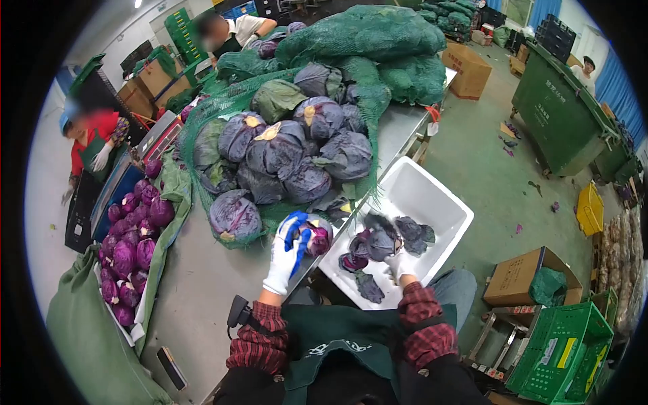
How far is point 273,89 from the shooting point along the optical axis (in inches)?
18.01

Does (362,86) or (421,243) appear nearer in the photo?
(362,86)

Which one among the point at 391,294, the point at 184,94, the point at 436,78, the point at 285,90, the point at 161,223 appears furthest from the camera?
the point at 184,94

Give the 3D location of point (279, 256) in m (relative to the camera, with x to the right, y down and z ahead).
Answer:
(-0.125, 0.087, 0.395)

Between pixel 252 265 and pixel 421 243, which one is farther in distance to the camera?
pixel 421 243

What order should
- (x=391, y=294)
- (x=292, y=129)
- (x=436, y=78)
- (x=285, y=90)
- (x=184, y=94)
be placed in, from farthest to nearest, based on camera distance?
(x=184, y=94) > (x=391, y=294) > (x=436, y=78) > (x=285, y=90) > (x=292, y=129)

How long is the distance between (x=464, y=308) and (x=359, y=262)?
1.916 ft

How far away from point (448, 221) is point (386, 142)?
503 mm

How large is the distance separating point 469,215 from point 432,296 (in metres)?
0.505

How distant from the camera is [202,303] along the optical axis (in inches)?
18.44

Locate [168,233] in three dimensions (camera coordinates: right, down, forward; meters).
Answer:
(-0.629, 0.072, 0.552)

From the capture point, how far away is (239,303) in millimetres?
351

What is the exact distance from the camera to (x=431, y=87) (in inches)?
24.19

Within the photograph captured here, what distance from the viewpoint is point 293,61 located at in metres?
0.571

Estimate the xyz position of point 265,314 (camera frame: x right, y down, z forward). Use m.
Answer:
(-0.150, 0.198, 0.350)

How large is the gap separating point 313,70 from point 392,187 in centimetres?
66.8

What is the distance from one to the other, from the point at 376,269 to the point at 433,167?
1.079 m

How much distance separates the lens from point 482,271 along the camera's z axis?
1219 millimetres

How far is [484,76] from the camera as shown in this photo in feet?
4.980

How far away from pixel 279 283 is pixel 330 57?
26.61 inches

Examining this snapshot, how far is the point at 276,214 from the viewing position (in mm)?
553

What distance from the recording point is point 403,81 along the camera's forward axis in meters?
0.588

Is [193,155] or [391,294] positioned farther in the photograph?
[391,294]
